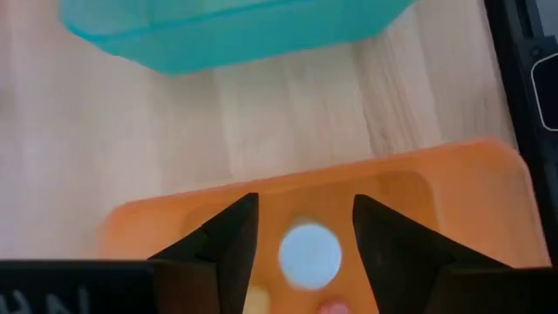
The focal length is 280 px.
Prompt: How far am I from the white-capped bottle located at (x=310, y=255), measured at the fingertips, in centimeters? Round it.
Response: 2 centimetres

